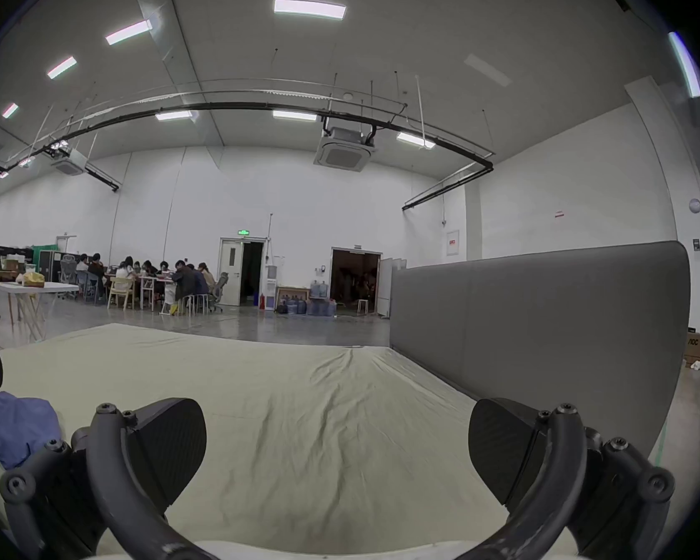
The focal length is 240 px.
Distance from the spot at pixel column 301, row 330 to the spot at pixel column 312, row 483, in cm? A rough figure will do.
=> About 429 centimetres apart.
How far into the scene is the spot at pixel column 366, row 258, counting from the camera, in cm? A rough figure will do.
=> That's 823 centimetres.
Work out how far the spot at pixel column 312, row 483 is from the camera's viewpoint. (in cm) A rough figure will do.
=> 34 centimetres from the camera.
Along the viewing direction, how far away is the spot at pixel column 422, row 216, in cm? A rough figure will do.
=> It's about 834 centimetres away.
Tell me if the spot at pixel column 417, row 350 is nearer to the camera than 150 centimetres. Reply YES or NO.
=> YES
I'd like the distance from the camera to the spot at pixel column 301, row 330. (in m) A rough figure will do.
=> Estimated at 4.49 metres.
